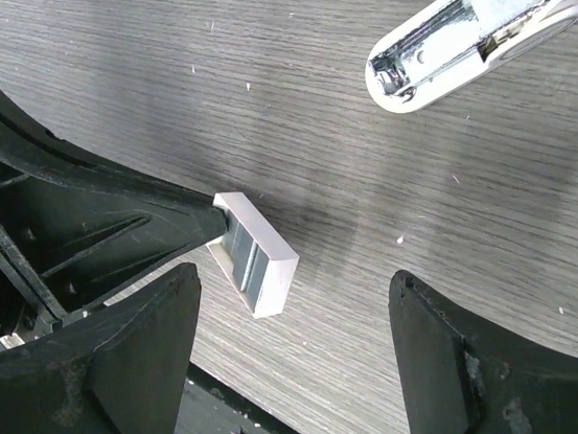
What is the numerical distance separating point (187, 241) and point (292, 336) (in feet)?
0.23

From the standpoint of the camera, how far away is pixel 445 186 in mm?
163

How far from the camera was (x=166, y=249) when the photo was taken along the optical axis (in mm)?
208

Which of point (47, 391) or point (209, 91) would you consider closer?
point (47, 391)

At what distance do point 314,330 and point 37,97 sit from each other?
244 millimetres

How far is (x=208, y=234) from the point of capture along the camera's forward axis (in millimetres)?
210

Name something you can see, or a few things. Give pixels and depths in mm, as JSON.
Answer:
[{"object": "stapler", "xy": [467, 38], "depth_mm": 132}]

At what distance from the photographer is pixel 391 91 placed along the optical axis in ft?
0.51

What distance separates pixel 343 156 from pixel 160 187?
8.1 cm

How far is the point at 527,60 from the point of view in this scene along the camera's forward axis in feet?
0.45

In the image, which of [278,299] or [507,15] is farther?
[278,299]

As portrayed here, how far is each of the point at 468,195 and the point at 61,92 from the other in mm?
257

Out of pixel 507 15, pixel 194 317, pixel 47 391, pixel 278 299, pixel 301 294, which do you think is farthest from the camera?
pixel 301 294

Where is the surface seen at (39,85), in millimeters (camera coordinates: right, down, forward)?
(-165, -87, 303)

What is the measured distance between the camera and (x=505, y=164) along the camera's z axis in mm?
149

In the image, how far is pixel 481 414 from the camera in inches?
2.82

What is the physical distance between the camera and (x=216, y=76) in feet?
0.70

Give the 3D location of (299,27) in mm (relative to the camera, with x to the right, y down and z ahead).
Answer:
(4, -75, 181)
